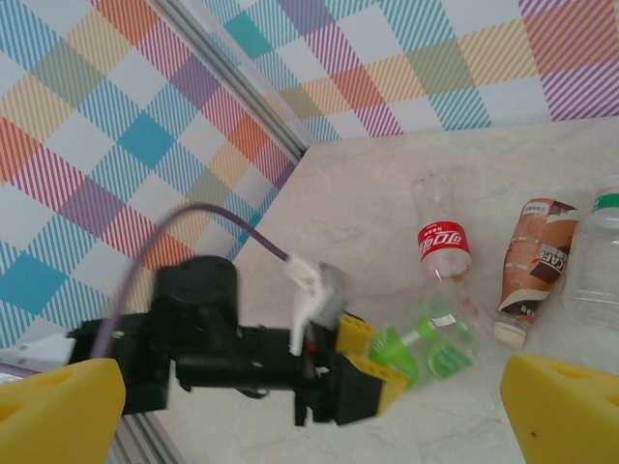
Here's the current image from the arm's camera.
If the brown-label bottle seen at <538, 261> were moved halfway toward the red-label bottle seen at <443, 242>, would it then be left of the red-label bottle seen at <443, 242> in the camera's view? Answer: No.
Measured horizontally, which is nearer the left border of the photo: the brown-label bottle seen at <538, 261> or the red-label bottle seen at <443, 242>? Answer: The red-label bottle.
